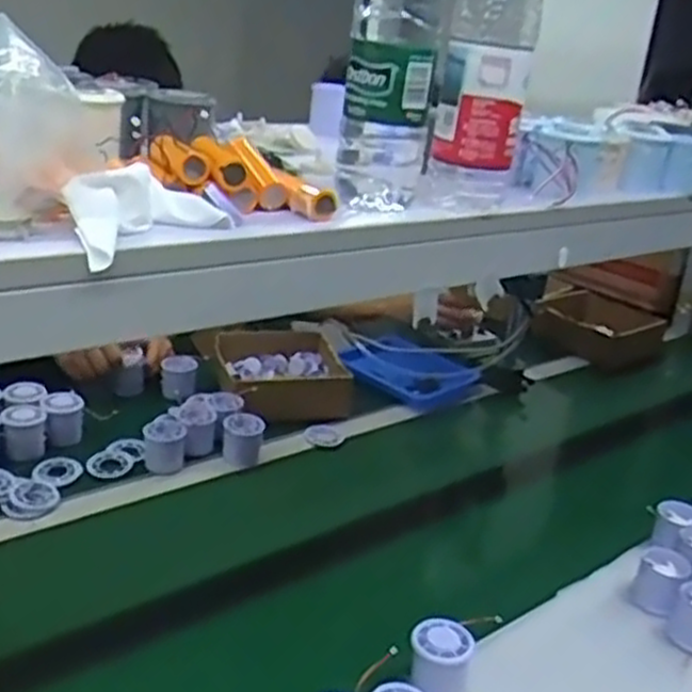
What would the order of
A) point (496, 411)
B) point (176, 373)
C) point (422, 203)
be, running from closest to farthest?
1. point (422, 203)
2. point (176, 373)
3. point (496, 411)

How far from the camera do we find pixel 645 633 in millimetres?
902

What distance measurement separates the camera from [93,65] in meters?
1.281

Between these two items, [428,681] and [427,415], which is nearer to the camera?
[428,681]

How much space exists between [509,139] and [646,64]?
2.157m

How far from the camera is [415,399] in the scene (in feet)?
4.497

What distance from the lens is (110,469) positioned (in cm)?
108.3

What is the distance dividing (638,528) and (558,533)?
0.144m

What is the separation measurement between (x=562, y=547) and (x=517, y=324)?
0.440m

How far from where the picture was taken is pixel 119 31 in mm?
1271

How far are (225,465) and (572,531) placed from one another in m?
0.758

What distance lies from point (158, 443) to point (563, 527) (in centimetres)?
85.2

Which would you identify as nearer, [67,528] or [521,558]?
[67,528]

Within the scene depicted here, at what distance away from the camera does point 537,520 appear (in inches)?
62.37

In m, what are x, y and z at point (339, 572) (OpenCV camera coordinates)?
(-0.011, 0.365, 1.359)

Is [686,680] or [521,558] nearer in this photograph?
[686,680]

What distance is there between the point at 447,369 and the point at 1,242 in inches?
42.89

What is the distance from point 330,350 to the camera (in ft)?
4.581

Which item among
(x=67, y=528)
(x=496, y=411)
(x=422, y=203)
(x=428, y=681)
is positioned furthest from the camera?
(x=496, y=411)

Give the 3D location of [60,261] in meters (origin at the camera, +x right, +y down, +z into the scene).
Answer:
(-0.151, -0.045, 0.434)

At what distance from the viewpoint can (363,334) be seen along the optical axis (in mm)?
1491

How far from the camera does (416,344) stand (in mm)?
1493

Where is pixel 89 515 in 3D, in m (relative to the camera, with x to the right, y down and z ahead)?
(-0.323, 0.212, 1.042)
